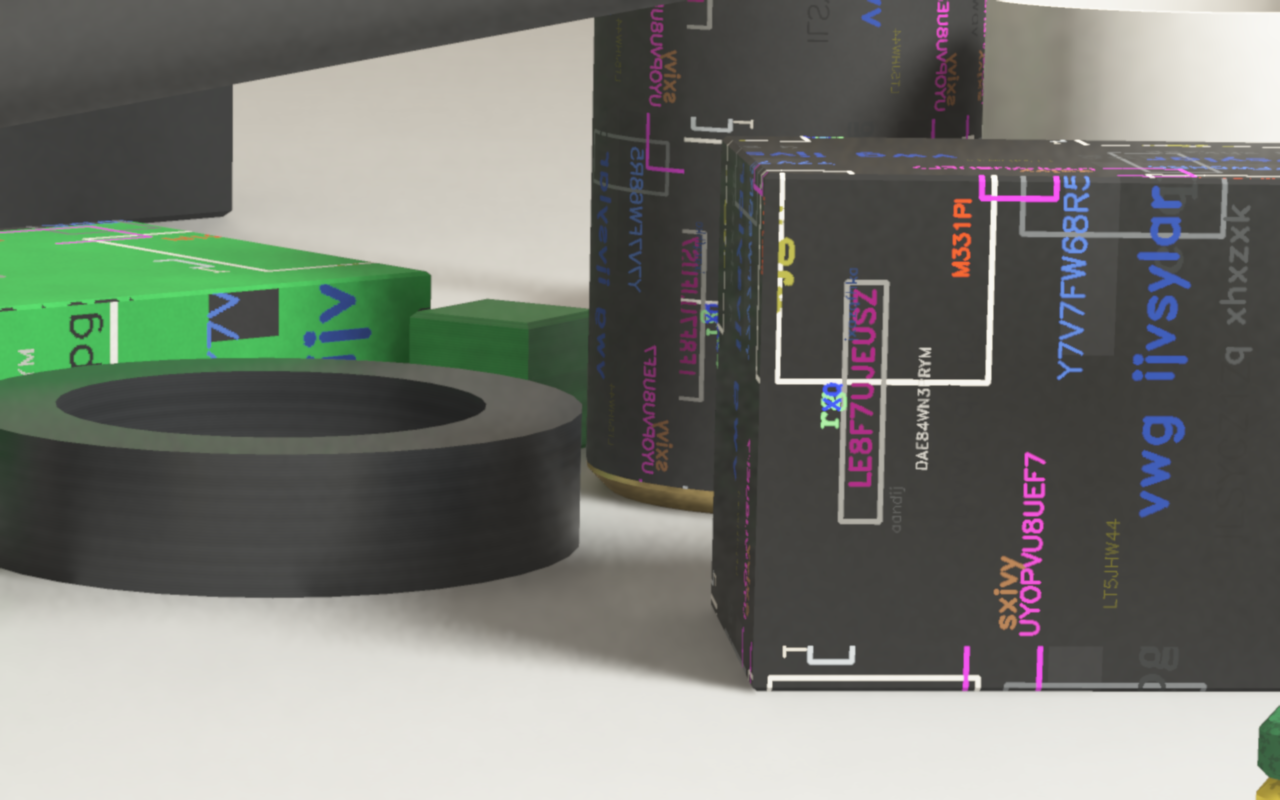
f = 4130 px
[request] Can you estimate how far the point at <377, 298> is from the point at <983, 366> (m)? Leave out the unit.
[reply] 0.238
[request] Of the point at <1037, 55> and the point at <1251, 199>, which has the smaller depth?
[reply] point at <1251, 199>
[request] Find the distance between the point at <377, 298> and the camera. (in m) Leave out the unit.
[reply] 0.827
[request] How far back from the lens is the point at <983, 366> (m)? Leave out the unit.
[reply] 0.614
